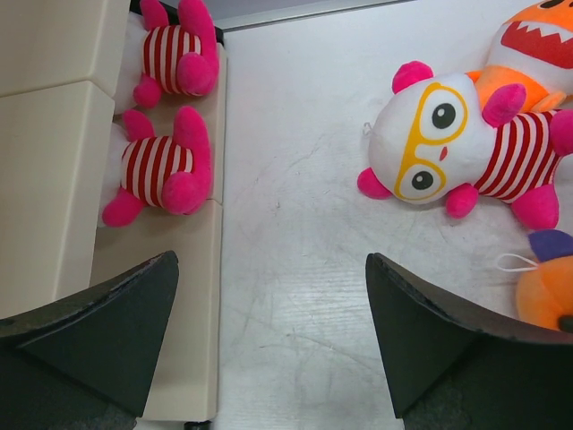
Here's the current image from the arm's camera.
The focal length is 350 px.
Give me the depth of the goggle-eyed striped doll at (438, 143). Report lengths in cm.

About 31.5cm from the camera.

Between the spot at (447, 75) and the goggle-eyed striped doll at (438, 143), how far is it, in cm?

It comes to 6.5cm.

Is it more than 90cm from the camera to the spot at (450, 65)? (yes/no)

No

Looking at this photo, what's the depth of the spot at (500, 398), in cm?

The depth is 6.0cm.

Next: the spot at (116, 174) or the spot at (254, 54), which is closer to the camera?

The spot at (116, 174), I think.

